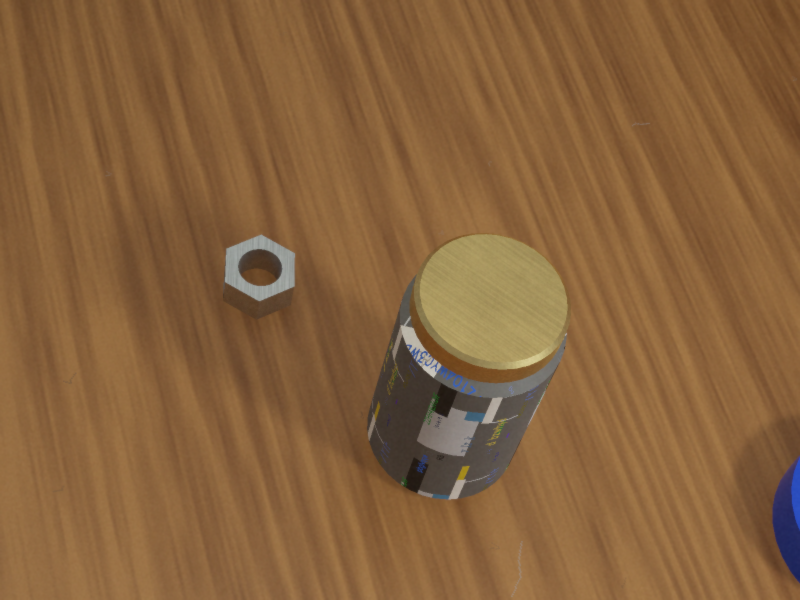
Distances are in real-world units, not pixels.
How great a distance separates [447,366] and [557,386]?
0.14 meters

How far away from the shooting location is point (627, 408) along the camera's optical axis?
727 millimetres

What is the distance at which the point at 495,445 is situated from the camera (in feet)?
2.10

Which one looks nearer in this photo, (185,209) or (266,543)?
(266,543)

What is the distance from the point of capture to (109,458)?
2.206 ft

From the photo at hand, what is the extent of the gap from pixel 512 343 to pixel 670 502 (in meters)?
0.16

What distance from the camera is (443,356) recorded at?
592mm

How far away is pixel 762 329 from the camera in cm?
76.3

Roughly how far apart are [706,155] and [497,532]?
25.5 centimetres

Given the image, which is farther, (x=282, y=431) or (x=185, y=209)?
(x=185, y=209)

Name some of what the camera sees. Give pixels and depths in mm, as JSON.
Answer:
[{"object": "nut", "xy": [263, 259], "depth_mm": 729}]

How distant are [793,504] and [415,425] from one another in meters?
0.18

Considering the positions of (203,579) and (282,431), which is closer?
(203,579)

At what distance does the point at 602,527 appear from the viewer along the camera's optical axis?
692 millimetres

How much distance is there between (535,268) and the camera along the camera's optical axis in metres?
0.61

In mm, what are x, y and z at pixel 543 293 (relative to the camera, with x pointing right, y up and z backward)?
(57, 3, -606)

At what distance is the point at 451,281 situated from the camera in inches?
23.71

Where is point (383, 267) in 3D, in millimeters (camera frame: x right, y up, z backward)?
(-8, 16, -748)
